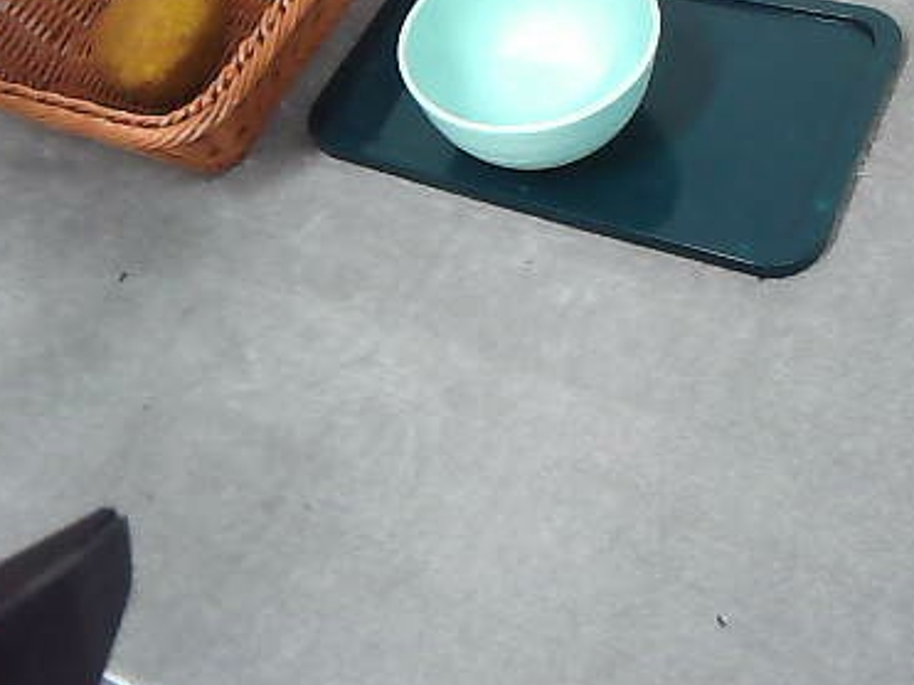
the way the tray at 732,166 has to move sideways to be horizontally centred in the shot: left.
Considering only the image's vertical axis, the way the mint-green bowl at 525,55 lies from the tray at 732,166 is up.
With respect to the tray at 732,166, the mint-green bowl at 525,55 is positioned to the left in the frame.
